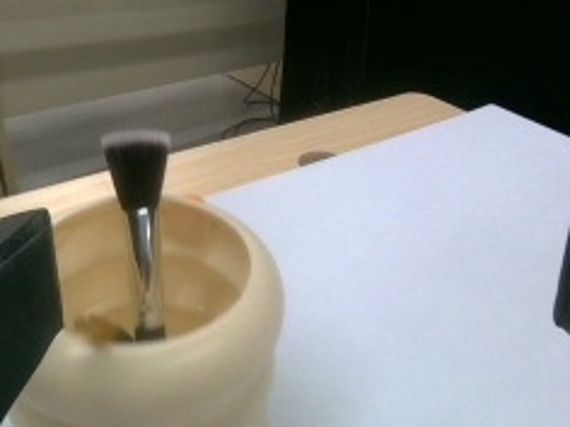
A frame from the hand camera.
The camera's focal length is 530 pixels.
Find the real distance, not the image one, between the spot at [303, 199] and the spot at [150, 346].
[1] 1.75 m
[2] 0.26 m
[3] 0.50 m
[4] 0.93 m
[2] 0.26 m
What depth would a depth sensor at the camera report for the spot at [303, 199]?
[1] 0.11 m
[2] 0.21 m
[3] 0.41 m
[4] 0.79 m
[3] 0.41 m
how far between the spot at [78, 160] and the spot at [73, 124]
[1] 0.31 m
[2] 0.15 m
[2] 0.15 m
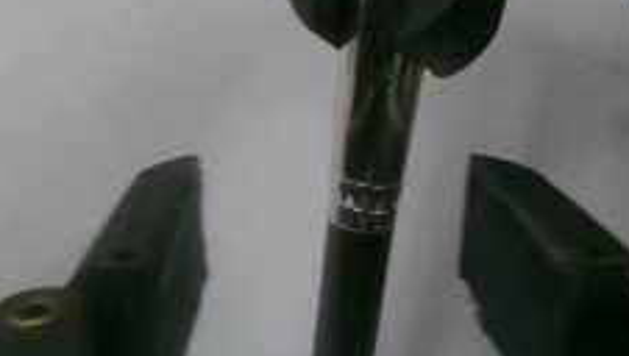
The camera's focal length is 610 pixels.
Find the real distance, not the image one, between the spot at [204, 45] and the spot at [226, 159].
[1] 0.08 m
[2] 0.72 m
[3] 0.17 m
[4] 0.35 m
[1] 0.08 m
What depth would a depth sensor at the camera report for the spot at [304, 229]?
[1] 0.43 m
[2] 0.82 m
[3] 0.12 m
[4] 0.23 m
[4] 0.23 m
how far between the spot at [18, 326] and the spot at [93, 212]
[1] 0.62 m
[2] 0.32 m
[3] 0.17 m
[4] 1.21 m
[3] 0.17 m
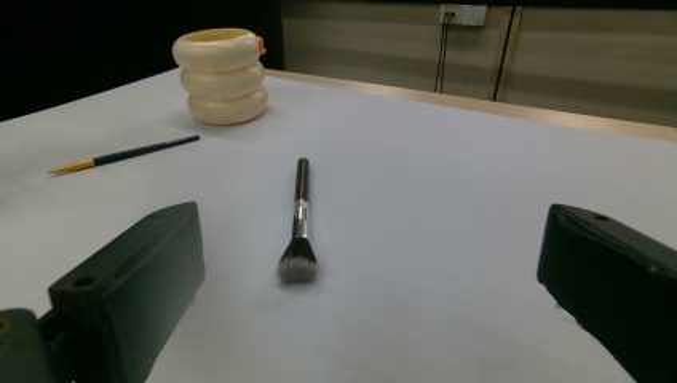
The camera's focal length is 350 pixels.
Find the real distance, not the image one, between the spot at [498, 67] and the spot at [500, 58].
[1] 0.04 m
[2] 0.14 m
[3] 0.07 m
[1] 0.04 m
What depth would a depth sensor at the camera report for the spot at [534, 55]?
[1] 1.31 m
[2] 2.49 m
[1] 1.31 m
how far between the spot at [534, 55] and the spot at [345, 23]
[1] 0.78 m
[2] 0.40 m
[1] 0.78 m
